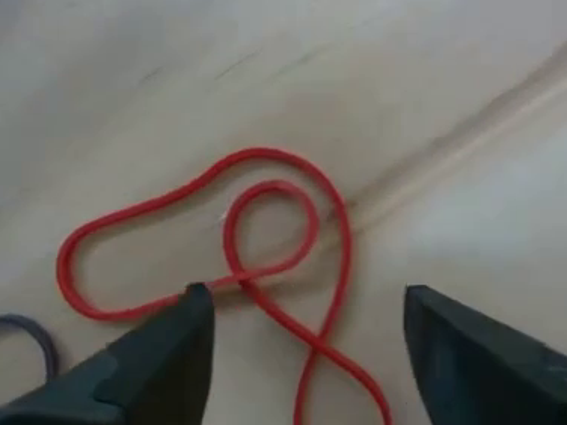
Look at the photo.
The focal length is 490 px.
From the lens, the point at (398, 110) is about 11.6 centimetres away.
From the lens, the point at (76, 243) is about 12.2 centimetres away.
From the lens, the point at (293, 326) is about 11.6 centimetres away.
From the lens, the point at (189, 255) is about 12.0 centimetres away.
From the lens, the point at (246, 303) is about 11.9 centimetres away.
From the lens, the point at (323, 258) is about 11.8 centimetres away.
